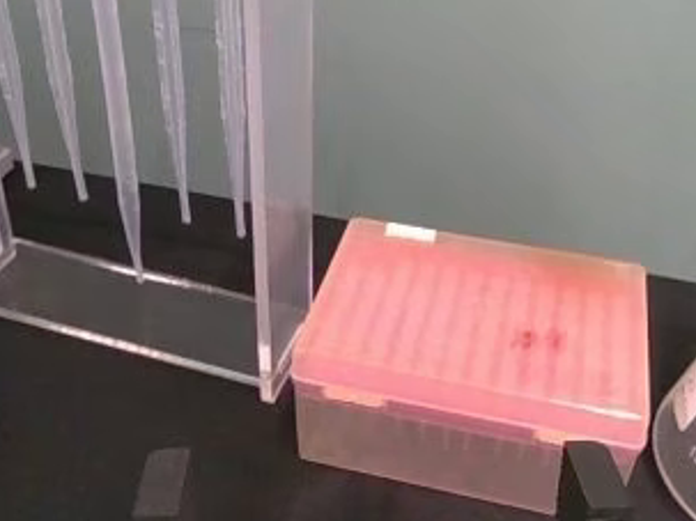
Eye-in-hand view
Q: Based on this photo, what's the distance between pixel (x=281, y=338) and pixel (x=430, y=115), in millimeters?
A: 423 mm
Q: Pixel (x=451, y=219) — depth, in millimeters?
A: 792 mm
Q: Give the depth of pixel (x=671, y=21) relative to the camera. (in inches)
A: 25.4 in
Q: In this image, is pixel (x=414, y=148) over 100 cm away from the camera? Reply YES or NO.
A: NO
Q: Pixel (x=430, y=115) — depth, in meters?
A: 0.738 m
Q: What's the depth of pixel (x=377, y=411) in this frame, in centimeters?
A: 31.1 cm
